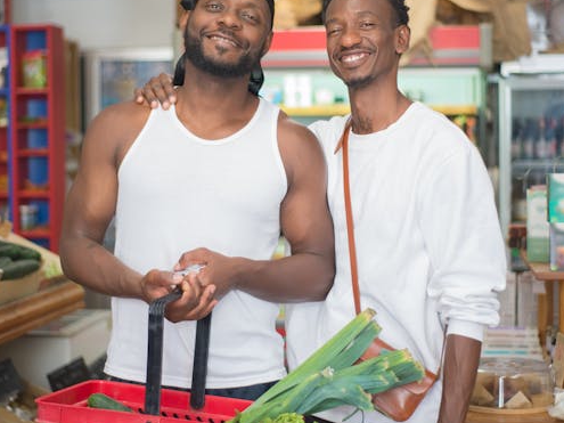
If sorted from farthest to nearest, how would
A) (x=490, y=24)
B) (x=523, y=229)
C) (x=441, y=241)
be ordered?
(x=490, y=24), (x=523, y=229), (x=441, y=241)

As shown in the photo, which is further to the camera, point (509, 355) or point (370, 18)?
point (509, 355)

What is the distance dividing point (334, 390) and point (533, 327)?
258 cm

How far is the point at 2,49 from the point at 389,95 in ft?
20.2

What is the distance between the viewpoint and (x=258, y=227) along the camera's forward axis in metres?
2.04

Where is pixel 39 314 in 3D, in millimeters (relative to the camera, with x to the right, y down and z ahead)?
(-937, 396, 3964)

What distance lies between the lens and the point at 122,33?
8285mm

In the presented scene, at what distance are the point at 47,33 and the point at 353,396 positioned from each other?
6.46 m

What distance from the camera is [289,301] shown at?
2.03 metres

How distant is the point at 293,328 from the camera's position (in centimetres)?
212

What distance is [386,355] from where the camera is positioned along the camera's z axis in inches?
69.5

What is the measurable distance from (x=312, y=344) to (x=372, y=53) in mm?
600

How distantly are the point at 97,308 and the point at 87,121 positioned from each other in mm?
2807

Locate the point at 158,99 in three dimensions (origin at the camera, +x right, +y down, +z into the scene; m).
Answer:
(-0.25, -0.23, 2.11)

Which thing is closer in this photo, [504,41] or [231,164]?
[231,164]

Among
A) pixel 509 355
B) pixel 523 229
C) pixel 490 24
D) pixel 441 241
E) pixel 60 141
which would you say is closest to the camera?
pixel 441 241

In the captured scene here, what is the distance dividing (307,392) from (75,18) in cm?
717

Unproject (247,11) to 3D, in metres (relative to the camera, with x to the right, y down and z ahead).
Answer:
(-0.07, -0.40, 2.05)

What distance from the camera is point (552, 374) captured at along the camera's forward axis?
3.30 meters

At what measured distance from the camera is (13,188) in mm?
7724

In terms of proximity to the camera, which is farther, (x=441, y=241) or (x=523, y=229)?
(x=523, y=229)

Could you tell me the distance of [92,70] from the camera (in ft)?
27.1

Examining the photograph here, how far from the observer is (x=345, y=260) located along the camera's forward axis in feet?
6.67
